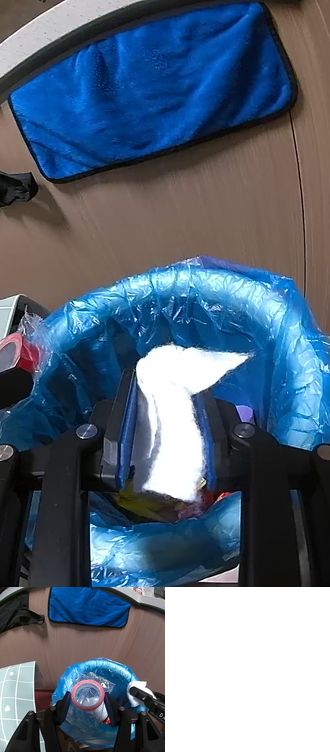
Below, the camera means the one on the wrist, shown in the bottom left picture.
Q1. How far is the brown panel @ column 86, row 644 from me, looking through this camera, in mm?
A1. 358mm

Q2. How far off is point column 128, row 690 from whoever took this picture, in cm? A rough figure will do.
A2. 14cm

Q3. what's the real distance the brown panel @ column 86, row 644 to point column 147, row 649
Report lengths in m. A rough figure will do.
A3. 0.28m

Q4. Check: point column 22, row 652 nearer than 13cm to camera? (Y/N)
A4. N

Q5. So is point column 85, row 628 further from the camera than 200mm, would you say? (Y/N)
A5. Y

